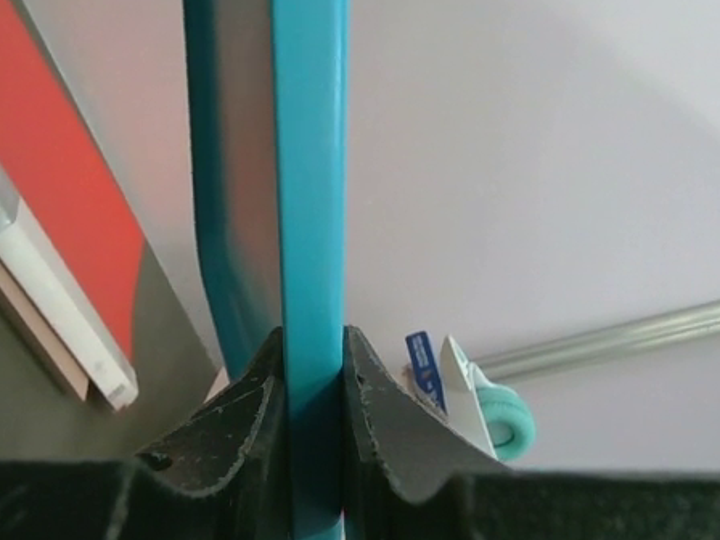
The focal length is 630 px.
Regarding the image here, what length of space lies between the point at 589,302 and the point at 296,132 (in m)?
0.809

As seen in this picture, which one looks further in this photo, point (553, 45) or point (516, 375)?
point (516, 375)

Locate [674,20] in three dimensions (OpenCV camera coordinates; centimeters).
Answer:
(31.2, -24.8, 62.7)

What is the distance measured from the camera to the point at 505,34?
62.5 centimetres

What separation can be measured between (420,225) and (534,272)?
165 millimetres

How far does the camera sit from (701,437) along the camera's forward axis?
88.5 cm

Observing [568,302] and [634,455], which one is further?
[634,455]

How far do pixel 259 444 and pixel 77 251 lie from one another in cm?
48.1

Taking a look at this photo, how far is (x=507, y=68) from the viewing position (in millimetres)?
645

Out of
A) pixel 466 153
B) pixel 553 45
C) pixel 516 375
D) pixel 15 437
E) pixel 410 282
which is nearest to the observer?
pixel 15 437

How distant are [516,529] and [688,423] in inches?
38.32

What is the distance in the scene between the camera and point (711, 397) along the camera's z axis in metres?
0.866

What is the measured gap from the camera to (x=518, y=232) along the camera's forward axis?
0.762 m

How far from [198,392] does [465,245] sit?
368mm

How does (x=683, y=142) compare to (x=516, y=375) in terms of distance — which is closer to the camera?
(x=683, y=142)

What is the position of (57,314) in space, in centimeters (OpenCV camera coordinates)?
(-21.8, 3.2, 44.3)

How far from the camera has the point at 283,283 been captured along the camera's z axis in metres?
0.100

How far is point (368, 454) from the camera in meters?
0.079

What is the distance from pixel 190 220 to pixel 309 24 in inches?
26.08

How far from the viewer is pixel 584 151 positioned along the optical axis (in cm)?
70.5

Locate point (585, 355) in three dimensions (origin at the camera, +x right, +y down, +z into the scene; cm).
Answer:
(29.6, 11.2, 83.9)

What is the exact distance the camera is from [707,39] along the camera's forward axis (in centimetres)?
63.9

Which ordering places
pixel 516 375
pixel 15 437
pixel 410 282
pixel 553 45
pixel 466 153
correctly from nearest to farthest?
pixel 15 437 < pixel 553 45 < pixel 466 153 < pixel 410 282 < pixel 516 375
